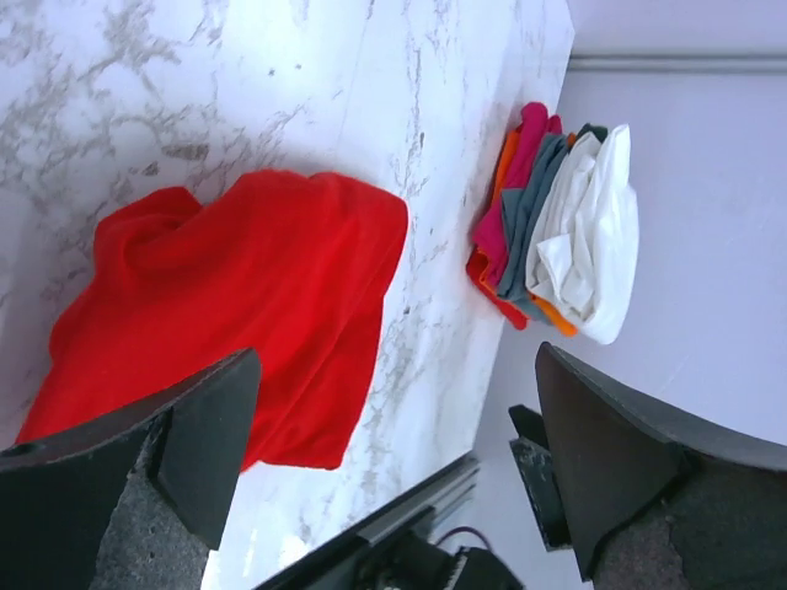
Check whether the end effector's approach axis comes within 30mm of the red cloth located at (279, 269).
A: No
B: Yes
A: No

How far must the jaws travel forward to reach the level of the red cloth located at (279, 269)?
A: 150mm
B: 79mm
C: 22mm
D: 42mm
B: 79mm

